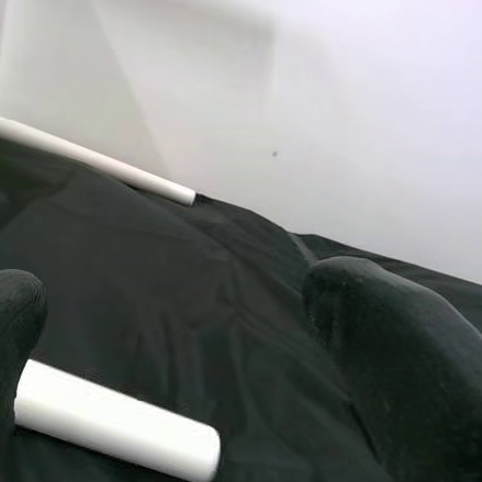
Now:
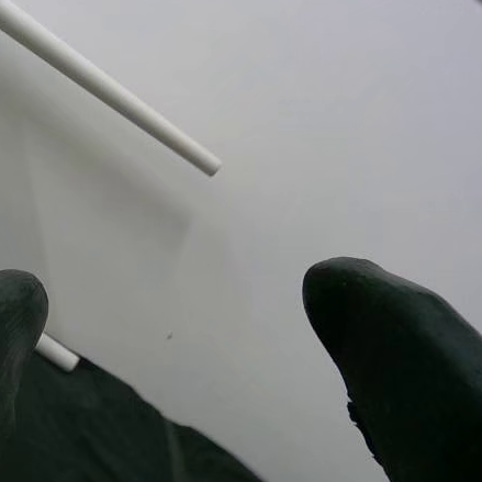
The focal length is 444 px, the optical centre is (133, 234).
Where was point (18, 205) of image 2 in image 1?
[101, 68]
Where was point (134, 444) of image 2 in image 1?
[266, 246]
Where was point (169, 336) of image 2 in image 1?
[276, 153]
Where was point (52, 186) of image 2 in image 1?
[127, 38]
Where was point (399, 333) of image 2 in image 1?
on the gripper
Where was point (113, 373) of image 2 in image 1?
[230, 201]
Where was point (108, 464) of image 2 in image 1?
[249, 257]
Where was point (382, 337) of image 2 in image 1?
on the gripper
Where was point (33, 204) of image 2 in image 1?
[115, 62]
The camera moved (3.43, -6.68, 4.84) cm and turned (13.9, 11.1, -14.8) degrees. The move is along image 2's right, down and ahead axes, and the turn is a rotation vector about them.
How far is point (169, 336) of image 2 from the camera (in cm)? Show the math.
Same point in image 1: (276, 153)
Lens distortion: small
Without the rotation = (276, 153) rotated by (-13.9, -11.1, 14.8) degrees = (187, 288)
Shift in y = 288 - 336 = -48 px
Pixels from centre = 288 - 234 = 54 px
Depth = (focal length * move down - pixels from centre * move ahead) / shift = (444 * (-6.68) - 54 * 4.84) / (-48) = (-2965.92 - 261.36) / (-48) = -3227.28 / (-48) = 67.2 cm
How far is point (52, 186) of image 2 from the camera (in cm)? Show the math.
Same point in image 1: (127, 38)
Lens distortion: small
Without the rotation = (127, 38) rotated by (-13.9, -11.1, 14.8) degrees = (78, 148)
Shift in y = 148 - 186 = -38 px
Pixels from centre = 148 - 234 = -86 px
Depth = (focal length * move down - pixels from centre * move ahead) / shift = (444 * (-6.68) - (-86) * 4.84) / (-38) = (-2965.92 - (-416.24)) / (-38) = -2549.68 / (-38) = 67.1 cm
